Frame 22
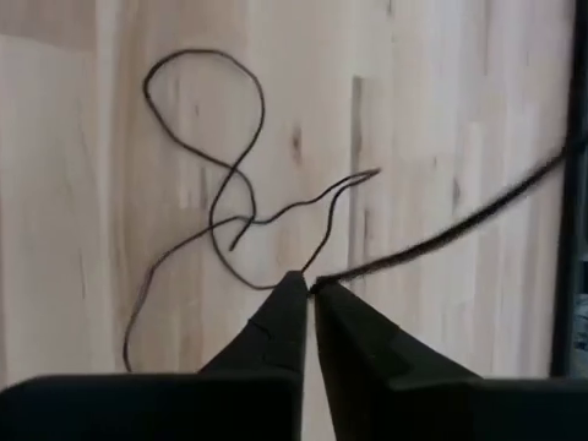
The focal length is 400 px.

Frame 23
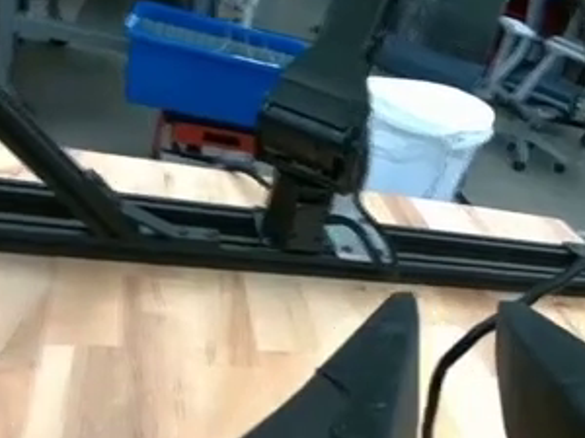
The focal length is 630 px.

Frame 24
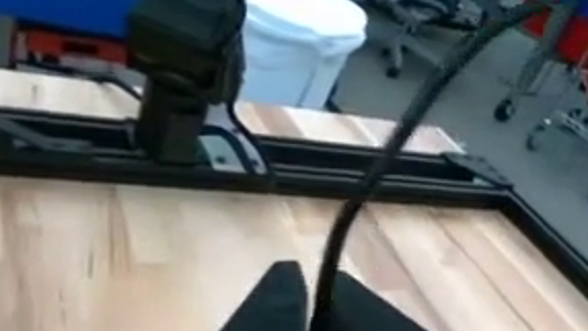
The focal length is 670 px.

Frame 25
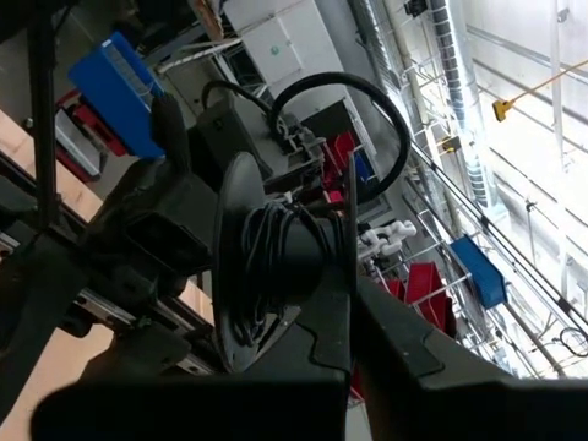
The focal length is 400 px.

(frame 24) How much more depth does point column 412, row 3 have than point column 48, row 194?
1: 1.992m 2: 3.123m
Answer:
2
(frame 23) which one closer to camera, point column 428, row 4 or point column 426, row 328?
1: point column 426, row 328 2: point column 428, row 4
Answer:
1
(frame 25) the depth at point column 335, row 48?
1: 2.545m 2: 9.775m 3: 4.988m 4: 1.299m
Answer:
3
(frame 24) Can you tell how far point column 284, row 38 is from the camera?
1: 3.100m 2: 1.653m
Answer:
2
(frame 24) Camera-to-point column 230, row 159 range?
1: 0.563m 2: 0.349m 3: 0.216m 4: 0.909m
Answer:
1
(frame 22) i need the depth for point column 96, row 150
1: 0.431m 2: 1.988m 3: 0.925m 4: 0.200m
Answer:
4
